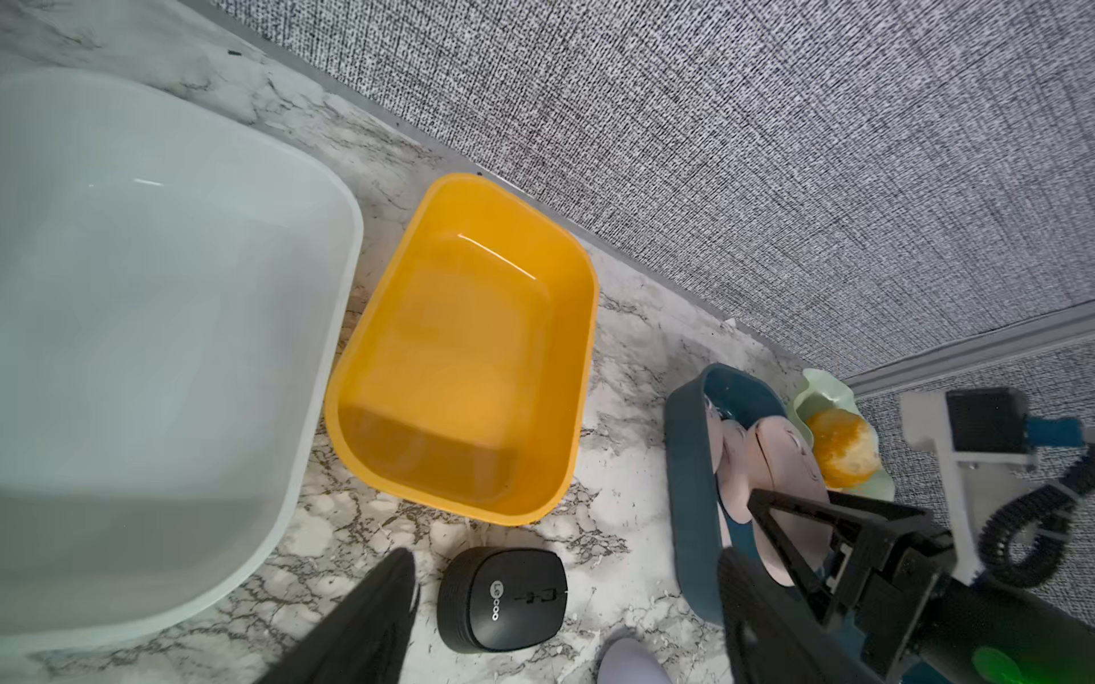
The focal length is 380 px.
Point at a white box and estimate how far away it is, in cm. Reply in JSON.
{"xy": [177, 296], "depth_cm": 23.2}
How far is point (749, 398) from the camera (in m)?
0.446
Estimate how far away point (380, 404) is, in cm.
27.2
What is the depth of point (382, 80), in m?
0.372
